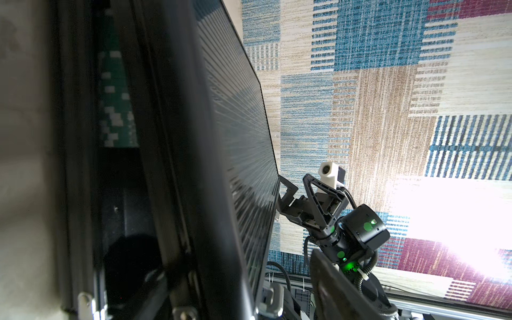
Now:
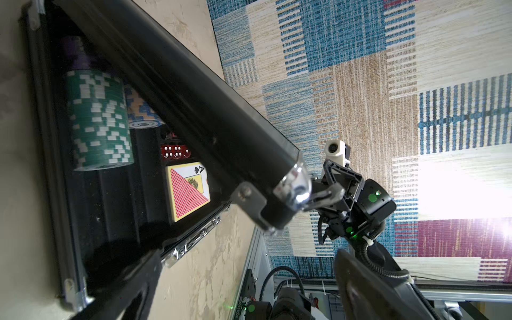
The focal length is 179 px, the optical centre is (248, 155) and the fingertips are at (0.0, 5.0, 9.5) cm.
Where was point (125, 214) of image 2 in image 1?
[145, 204]
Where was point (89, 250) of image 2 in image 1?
[104, 248]
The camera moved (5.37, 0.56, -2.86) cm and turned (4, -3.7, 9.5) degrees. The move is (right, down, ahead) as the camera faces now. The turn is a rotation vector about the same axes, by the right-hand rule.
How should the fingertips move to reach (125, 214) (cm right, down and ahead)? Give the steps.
In image 1: (145, 204)
Lens distortion: small
Without the rotation = (145, 204) rotated by (-4, 3.7, -9.5) degrees = (168, 231)
Shift in x = 168 - 125 = 43 px
Pixels from centre = 168 - 248 = -80 px
Depth = (focal length * move right - pixels from centre * move ahead) / shift = (179 * 5.37 - (-80) * (-2.86)) / 43 = (961.23 - 228.8) / 43 = 732.43 / 43 = 17.0 cm
Right of the camera ≈ -11.6 cm
Down from the camera ≈ 5.2 cm
From the fingertips = (right, down, depth) - fingertips = (-11.6, 5.2, 17.0) - (0.0, 5.0, 9.5) = (-11.6, 0.2, 7.5) cm
Between the fingers? no
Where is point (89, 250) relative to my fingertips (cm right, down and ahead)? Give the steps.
In image 1: (104, 248)
Lens distortion: small
Without the rotation = (104, 248) rotated by (-4, 3.7, -9.5) degrees = (134, 282)
Shift in x = 134 - 89 = 45 px
Pixels from centre = 134 - 248 = -114 px
Depth = (focal length * move right - pixels from centre * move ahead) / shift = (179 * 5.37 - (-114) * (-2.86)) / 45 = (961.23 - 326.04) / 45 = 635.19 / 45 = 14.1 cm
Right of the camera ≈ -12.5 cm
Down from the camera ≈ 7.0 cm
From the fingertips = (right, down, depth) - fingertips = (-12.5, 7.0, 14.1) - (0.0, 5.0, 9.5) = (-12.5, 2.0, 4.6) cm
Between the fingers? no
